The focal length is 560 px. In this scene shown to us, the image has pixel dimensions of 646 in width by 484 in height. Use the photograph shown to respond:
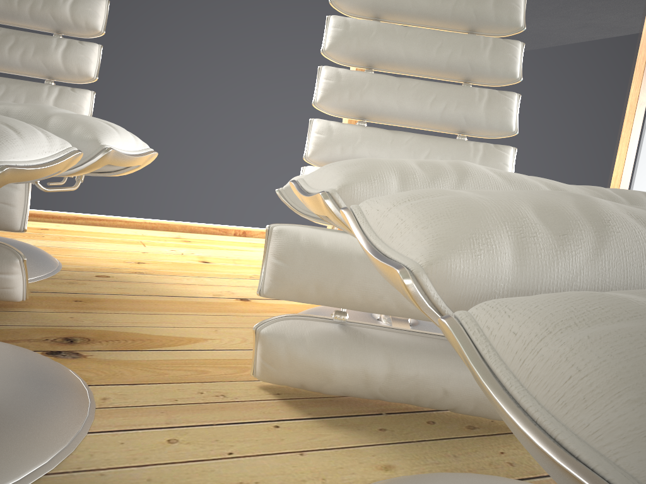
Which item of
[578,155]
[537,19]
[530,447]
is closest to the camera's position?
[530,447]

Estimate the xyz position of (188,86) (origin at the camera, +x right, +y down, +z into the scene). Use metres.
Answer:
(-0.57, -0.59, 2.39)

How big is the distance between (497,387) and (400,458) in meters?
0.68

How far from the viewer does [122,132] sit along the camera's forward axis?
0.74 m

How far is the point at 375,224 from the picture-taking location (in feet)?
1.17

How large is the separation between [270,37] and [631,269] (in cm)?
236

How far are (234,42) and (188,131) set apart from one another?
0.44 metres

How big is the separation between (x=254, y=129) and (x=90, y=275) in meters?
1.17

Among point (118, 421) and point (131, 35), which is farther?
point (131, 35)

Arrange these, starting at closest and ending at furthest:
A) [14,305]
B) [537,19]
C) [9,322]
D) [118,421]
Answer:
[118,421] < [9,322] < [14,305] < [537,19]

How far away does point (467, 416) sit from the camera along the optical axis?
3.30 ft

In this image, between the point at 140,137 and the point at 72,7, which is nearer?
the point at 72,7

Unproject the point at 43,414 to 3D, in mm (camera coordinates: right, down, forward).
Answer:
(-371, 252, 744)

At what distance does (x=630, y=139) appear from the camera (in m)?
3.40

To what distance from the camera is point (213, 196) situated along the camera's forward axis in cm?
251

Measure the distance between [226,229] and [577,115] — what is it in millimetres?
2142

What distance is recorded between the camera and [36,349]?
40.3 inches

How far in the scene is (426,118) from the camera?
59.9 inches

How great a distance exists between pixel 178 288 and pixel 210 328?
33 cm

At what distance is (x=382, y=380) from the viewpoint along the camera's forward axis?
931mm

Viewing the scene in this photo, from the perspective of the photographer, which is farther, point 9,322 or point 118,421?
point 9,322

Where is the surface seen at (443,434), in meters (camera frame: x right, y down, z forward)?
(0.20, 0.35, 0.92)

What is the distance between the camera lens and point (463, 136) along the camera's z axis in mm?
1551
